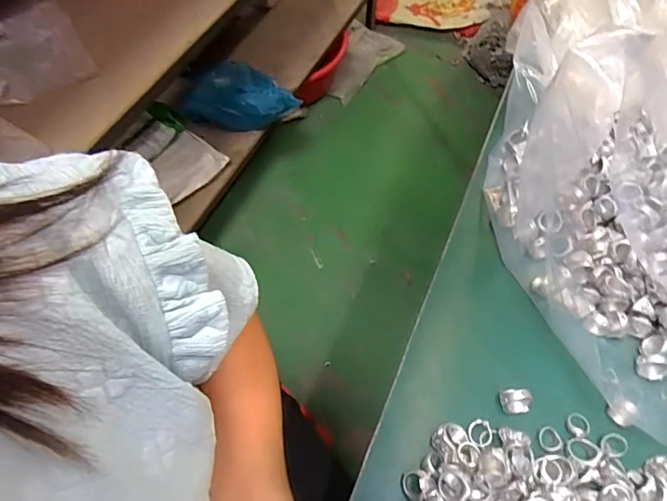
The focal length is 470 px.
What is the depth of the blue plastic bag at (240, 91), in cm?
124.4
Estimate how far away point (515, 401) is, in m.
0.422
